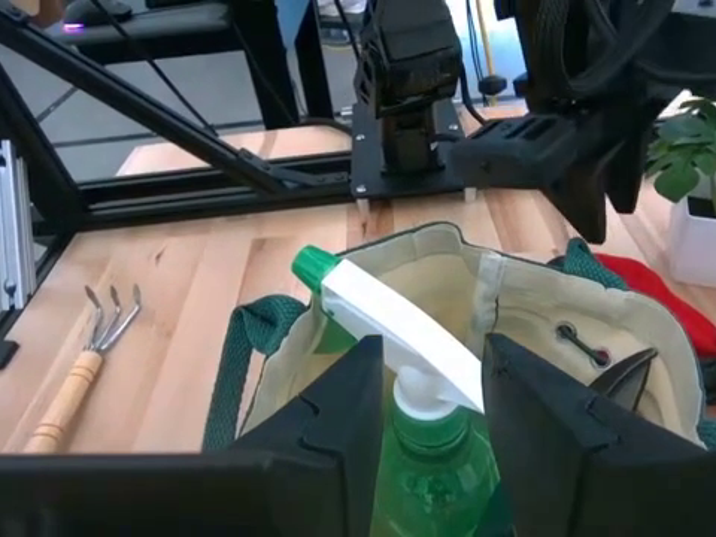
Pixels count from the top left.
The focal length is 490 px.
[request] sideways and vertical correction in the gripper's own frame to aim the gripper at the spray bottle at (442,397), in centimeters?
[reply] right 0.7 and down 4.2
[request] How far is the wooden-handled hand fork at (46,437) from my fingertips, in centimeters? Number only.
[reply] 31.8
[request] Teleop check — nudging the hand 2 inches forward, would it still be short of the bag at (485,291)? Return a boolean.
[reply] True
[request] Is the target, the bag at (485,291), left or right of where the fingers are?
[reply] right
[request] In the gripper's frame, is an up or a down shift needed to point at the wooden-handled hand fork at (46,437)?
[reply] down
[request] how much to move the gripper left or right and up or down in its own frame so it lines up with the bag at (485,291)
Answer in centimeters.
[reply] right 3.2 and down 3.0
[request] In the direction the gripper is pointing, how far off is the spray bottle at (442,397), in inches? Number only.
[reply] 1.7
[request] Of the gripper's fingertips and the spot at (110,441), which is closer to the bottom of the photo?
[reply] The spot at (110,441)
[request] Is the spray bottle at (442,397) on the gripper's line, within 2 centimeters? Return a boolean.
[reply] False
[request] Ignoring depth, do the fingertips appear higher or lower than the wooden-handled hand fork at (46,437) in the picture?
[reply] Higher
